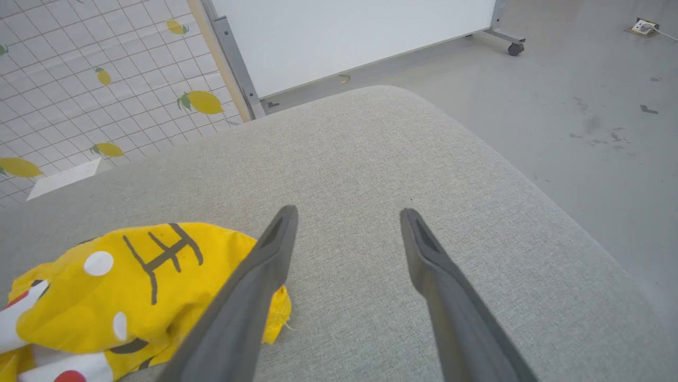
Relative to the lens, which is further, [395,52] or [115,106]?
[395,52]

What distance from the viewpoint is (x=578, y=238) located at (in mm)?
243

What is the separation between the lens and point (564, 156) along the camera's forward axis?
2.526 feet

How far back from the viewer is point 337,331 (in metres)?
0.200

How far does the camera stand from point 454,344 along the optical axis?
0.202 ft

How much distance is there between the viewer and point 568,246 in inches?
9.38

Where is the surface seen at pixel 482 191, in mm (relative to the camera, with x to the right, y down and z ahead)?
(155, 2, 284)

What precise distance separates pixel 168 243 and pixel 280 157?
0.595 feet

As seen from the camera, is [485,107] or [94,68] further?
[485,107]

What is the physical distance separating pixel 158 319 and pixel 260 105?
97.9 cm

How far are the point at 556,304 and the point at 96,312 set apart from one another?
0.346 metres

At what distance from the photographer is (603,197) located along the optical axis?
0.666 metres

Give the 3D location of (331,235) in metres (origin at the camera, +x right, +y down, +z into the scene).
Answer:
(-0.008, 0.045, 0.254)

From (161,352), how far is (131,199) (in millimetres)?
208

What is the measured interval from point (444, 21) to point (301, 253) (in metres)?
1.281

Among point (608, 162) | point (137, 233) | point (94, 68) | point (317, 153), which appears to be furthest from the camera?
point (608, 162)

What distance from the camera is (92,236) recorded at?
28.2 centimetres

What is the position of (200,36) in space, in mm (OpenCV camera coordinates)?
(-382, -416, 702)

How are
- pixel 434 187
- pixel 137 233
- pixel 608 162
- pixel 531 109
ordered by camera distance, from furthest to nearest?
pixel 531 109 > pixel 608 162 > pixel 434 187 > pixel 137 233

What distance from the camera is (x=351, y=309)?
210mm

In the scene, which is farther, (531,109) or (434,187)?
(531,109)

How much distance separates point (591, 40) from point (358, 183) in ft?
5.194

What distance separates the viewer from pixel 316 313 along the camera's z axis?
209mm
